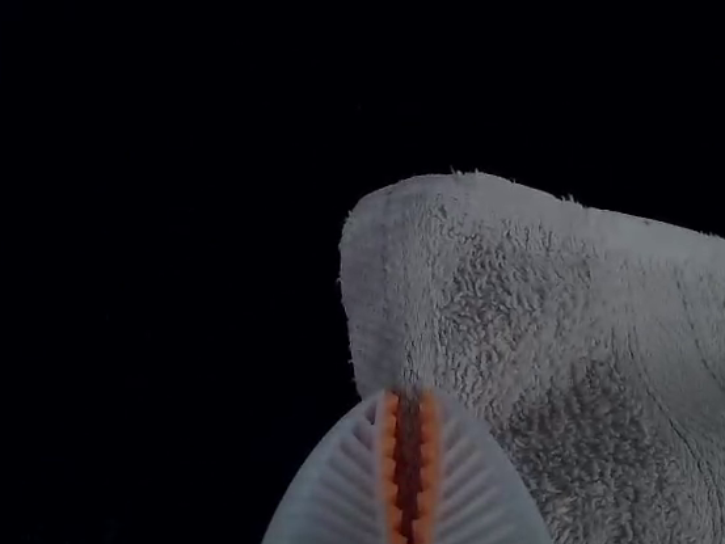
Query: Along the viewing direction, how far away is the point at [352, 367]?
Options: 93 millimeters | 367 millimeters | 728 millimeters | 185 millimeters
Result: 185 millimeters
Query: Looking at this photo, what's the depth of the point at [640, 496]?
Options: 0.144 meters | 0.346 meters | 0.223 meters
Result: 0.144 meters
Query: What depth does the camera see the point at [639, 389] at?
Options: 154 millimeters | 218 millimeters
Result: 154 millimeters
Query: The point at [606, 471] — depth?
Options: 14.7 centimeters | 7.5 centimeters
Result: 14.7 centimeters
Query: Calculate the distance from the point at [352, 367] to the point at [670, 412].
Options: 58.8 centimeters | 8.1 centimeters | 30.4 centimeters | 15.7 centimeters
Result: 8.1 centimeters
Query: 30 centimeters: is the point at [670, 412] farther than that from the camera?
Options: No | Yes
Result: No
